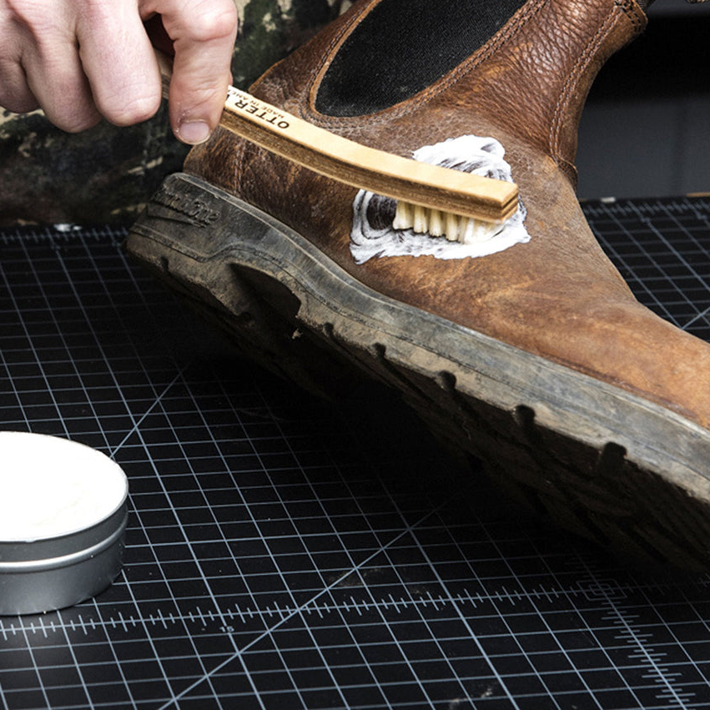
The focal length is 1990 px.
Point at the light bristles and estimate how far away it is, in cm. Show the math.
Pixel: (444, 224)
Edge pixels: (395, 214), (499, 232)
Apparent span = √((499 - 395)² + (232 - 214)²) = 106 px
Real span ≈ 3.9 cm
Depth = focal length × real span / apparent span = 1990 × 3.9 / 106 = 73.2 cm
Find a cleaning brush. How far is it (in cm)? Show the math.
Pixel: (375, 170)
Edge pixels: (162, 80), (502, 224)
Apparent span = √((502 - 162)² + (224 - 80)²) = 369 px
Real span ≈ 13.8 cm
Depth = focal length × real span / apparent span = 1990 × 13.8 / 369 = 74.4 cm
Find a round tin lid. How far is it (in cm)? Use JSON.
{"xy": [3, 486], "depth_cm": 66.6}
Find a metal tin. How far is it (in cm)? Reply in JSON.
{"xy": [3, 522], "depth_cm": 64.9}
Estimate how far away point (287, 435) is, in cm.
78.7
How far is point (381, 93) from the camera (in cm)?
78.8
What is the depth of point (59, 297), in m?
0.888
